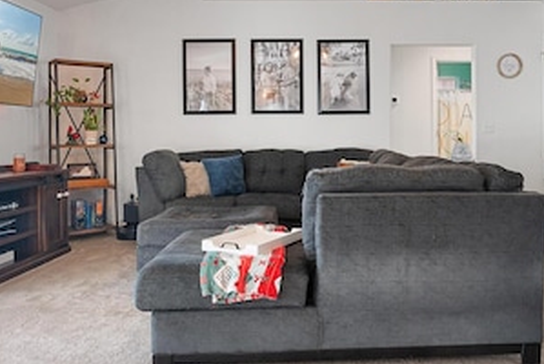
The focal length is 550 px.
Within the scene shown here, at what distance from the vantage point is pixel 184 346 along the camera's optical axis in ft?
7.86

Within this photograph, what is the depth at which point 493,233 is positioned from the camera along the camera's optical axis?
234 cm

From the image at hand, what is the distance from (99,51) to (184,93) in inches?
41.7

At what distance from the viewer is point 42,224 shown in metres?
4.75

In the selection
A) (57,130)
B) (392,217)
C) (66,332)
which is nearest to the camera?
(392,217)

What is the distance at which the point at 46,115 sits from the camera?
604 cm

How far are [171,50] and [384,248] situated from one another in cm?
453

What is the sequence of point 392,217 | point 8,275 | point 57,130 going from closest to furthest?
point 392,217, point 8,275, point 57,130

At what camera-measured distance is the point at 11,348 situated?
2839 mm

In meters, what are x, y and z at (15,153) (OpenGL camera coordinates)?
(-2.42, 0.29, -5.47)

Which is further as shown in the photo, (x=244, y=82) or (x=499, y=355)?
(x=244, y=82)

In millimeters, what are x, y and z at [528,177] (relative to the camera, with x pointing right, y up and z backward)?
(2998, 57, -6217)

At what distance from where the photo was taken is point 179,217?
13.6ft

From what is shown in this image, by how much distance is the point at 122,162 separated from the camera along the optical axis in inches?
249

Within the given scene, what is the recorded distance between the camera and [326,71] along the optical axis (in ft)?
20.2

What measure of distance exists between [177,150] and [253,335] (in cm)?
416

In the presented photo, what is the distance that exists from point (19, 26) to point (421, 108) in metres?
5.16

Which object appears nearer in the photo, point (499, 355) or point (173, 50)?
point (499, 355)

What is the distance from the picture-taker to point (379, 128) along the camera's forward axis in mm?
6191

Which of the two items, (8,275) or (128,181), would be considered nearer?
(8,275)

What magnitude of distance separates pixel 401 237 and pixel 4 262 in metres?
3.13

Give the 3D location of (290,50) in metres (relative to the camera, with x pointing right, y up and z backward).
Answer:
(0.22, 1.50, -6.14)

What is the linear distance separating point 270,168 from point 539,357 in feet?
12.2
